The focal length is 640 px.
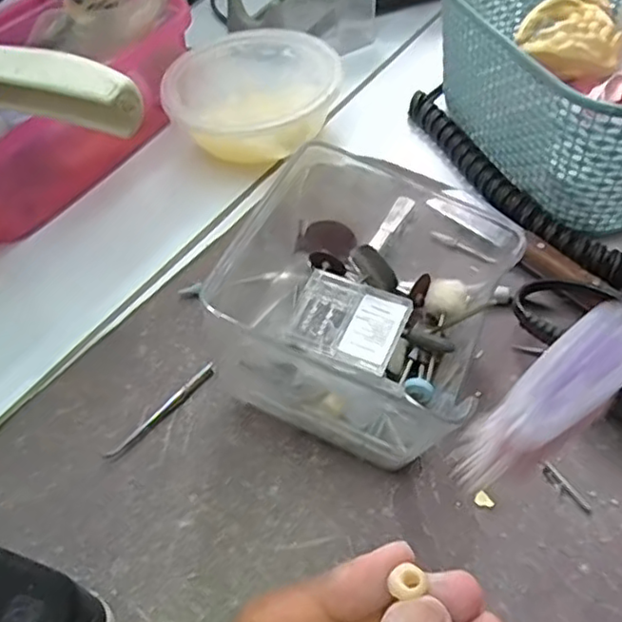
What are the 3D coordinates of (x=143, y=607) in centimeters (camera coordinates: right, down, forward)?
(-5.8, 10.3, 22.5)

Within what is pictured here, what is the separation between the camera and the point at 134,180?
1.178 ft

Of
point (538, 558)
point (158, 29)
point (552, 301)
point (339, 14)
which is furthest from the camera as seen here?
point (339, 14)

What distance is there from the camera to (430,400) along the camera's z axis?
26.0 centimetres

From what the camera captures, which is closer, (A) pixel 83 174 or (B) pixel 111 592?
(B) pixel 111 592

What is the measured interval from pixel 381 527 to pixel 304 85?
242 millimetres

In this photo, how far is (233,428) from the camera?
10.54 inches

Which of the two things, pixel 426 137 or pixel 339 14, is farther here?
pixel 339 14

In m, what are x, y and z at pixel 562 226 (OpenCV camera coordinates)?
(0.125, -0.042, 0.317)

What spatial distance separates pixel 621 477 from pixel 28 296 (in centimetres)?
29.0

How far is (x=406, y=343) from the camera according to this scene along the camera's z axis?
262mm

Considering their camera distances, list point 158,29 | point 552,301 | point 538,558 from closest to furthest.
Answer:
1. point 538,558
2. point 552,301
3. point 158,29

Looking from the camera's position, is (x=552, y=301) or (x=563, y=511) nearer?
(x=563, y=511)

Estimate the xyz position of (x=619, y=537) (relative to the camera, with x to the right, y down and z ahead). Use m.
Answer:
(0.110, 0.081, 0.229)

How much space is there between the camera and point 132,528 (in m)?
0.244

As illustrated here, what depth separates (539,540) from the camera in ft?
0.759

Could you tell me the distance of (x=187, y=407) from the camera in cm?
27.5

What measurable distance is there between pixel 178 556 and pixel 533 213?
0.230m

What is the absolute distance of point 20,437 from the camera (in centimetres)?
27.2

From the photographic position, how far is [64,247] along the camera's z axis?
1.138ft

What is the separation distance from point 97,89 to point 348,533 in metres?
0.202

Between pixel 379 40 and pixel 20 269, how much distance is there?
0.972ft

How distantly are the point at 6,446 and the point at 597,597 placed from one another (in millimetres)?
233
